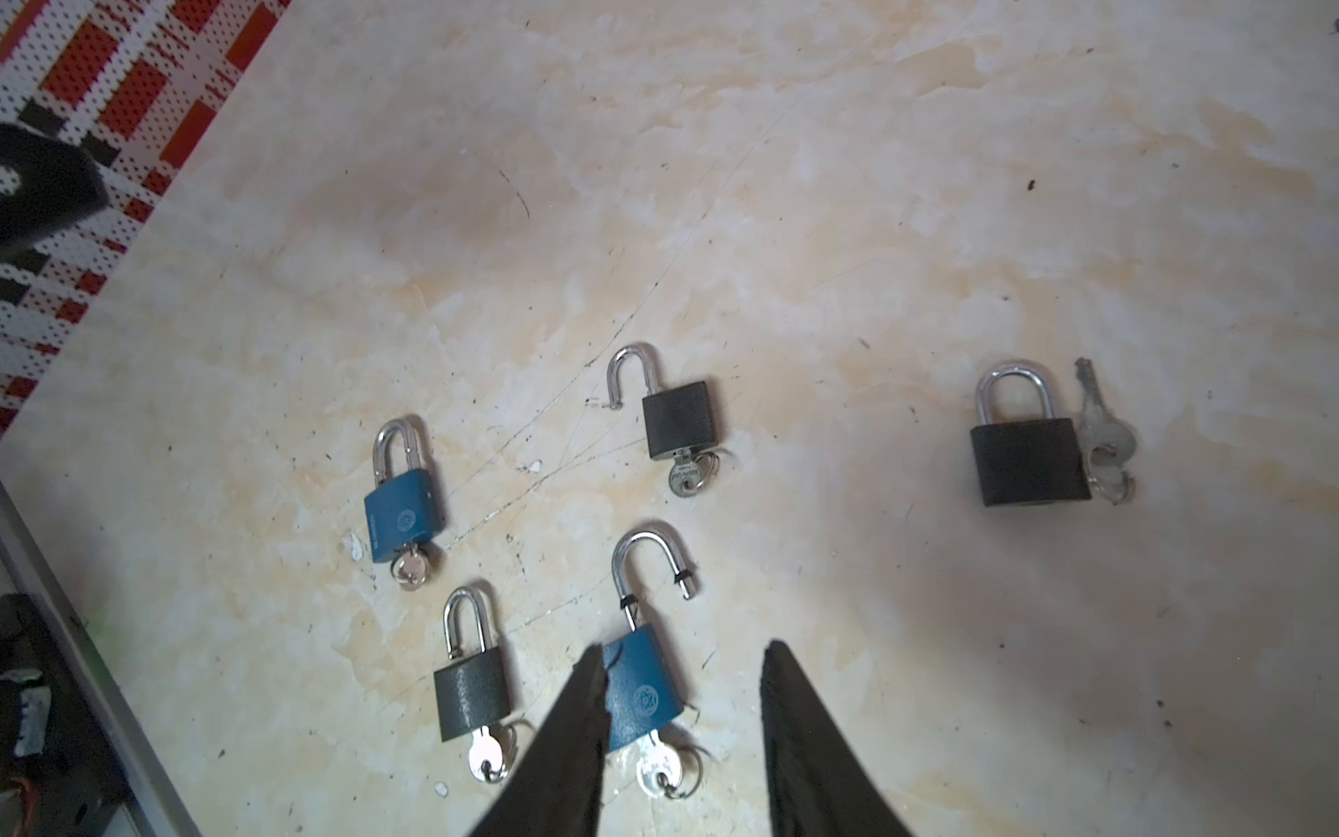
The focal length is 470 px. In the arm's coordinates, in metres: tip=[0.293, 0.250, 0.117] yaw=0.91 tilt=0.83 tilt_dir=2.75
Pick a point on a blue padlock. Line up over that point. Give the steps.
Blue padlock: at (644, 695)
Where the gripper would land: (746, 626)
Error right in the image ≈ -0.041 m
Error up in the image ≈ -0.023 m
Image right, in the arm's axes = (cos(yaw), sin(yaw)) = (cos(0.91), sin(0.91)) = (0.614, 0.790)
Image up, in the arm's axes = (-sin(yaw), cos(yaw)) = (-0.790, 0.614)
Move = error right × image right + error up × image up = -0.041 × (0.614, 0.790) + (-0.023) × (-0.790, 0.614) = (-0.007, -0.047) m
Goal = tip + move = (0.293, 0.250) + (-0.007, -0.047) = (0.286, 0.203) m
Distance to move = √((-0.007)² + (-0.047)²) = 0.048 m
Lined up already (within 0.02 m)? 0.048 ≥ 0.02, so no
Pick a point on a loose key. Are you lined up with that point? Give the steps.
Loose key: at (1100, 436)
Where the gripper would land: (746, 626)
Error right in the image ≈ 0.134 m
Error up in the image ≈ 0.064 m
Image right, in the arm's axes = (cos(yaw), sin(yaw)) = (cos(0.91), sin(0.91)) = (0.614, 0.790)
Image up, in the arm's axes = (-sin(yaw), cos(yaw)) = (-0.790, 0.614)
Move = error right × image right + error up × image up = 0.134 × (0.614, 0.790) + 0.064 × (-0.790, 0.614) = (0.032, 0.145) m
Goal = tip + move = (0.293, 0.250) + (0.032, 0.145) = (0.325, 0.395) m
Distance to move = √(0.032² + 0.145²) = 0.148 m
Lined up (within 0.02 m)? 0.148 ≥ 0.02, so no
